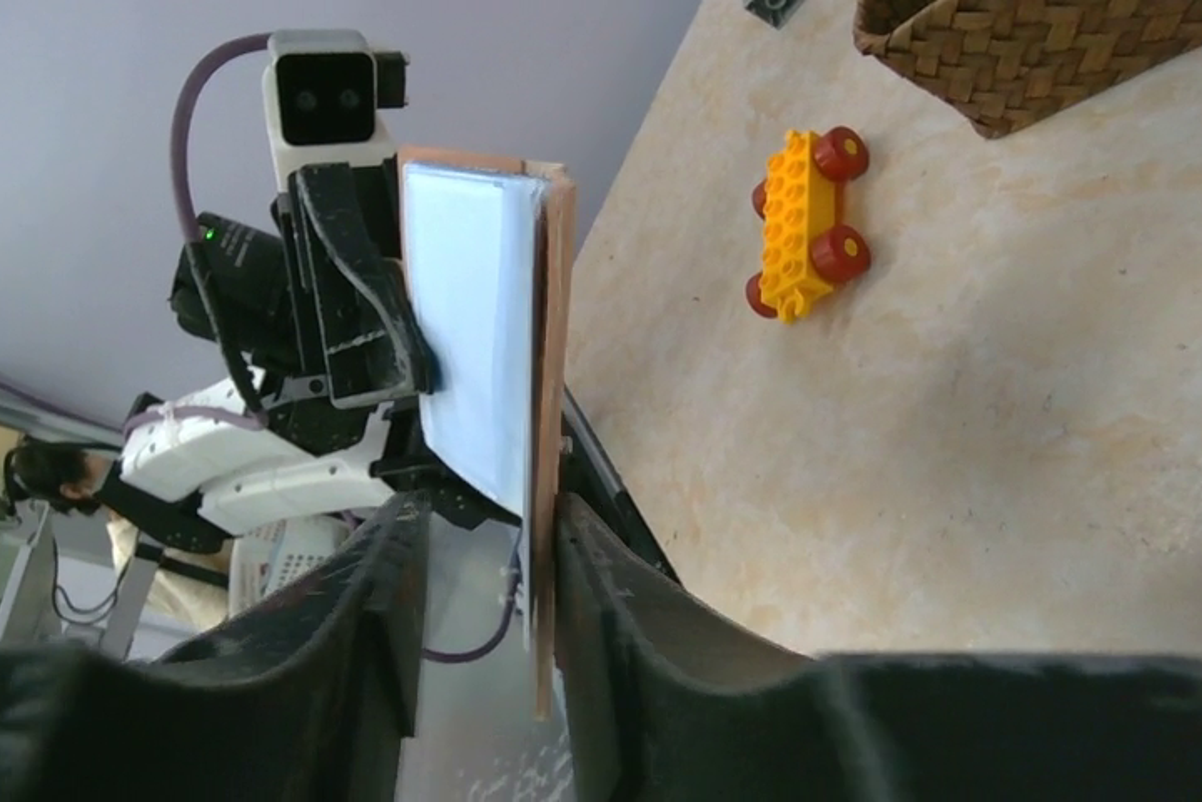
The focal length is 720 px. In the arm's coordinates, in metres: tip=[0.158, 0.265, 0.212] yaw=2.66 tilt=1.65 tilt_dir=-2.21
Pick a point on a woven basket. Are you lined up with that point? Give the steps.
Woven basket: at (1014, 59)
Going straight down, the gripper lands at: (1102, 722)
Offset right in the image ≈ 0.127 m, after correcting for the viewing angle (in raw pixels, the point is left of the landing spot)
Offset up in the image ≈ 0.184 m
Image right, in the arm's axes = (cos(yaw), sin(yaw)) = (cos(2.66), sin(2.66)) = (-0.886, 0.463)
Image up, in the arm's axes = (-sin(yaw), cos(yaw)) = (-0.463, -0.886)
Move = offset right * image right + offset up * image up = 0.127 * (-0.886, 0.463) + 0.184 * (-0.463, -0.886) = (-0.198, -0.104) m
New position = tip + move = (0.158, 0.265) + (-0.198, -0.104) = (-0.040, 0.161) m
Distance to move = sqrt((-0.198)^2 + (-0.104)^2) = 0.224 m
Lined up (within 0.02 m)? 0.224 >= 0.02, so no
